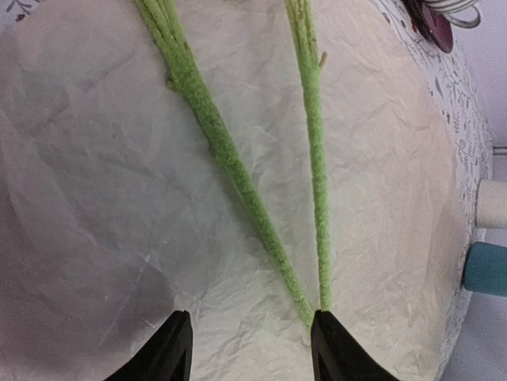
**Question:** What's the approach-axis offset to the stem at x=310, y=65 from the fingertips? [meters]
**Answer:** 0.057 meters

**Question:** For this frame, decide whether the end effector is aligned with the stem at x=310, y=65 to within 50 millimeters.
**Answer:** no

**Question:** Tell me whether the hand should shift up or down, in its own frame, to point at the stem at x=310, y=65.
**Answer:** up

